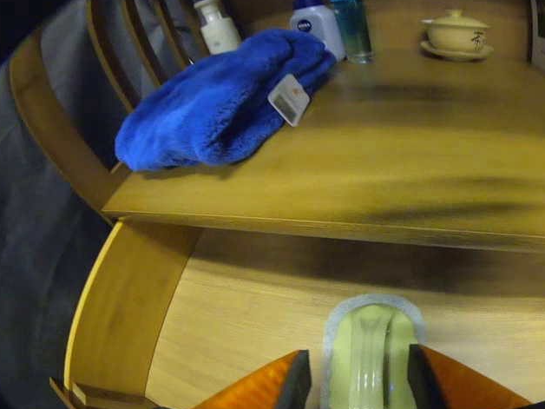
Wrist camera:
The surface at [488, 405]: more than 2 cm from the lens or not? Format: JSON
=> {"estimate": true}
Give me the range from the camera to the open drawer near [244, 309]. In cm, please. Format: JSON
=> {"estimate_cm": 24.8}
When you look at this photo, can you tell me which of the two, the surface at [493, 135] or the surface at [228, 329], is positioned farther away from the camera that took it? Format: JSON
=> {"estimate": "surface at [228, 329]"}
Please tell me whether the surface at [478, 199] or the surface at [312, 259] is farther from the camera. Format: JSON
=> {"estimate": "surface at [312, 259]"}
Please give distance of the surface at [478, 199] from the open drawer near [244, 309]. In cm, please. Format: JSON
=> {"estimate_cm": 22.0}
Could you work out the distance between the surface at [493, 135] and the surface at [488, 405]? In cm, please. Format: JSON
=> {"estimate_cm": 16.8}
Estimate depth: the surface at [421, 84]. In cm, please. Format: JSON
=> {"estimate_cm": 21.5}
